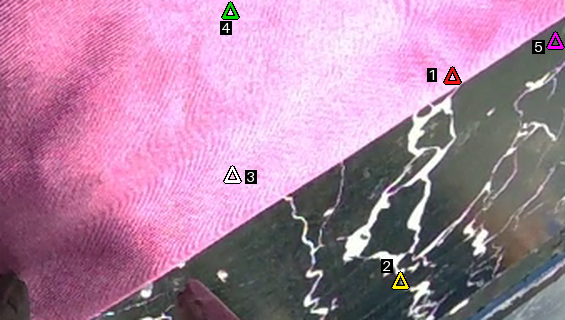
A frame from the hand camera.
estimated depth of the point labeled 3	6.5 in.
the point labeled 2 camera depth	12.6 in.
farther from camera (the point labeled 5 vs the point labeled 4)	The point labeled 5.
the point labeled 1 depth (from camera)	7.9 in.
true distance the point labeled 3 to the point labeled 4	1.8 in.
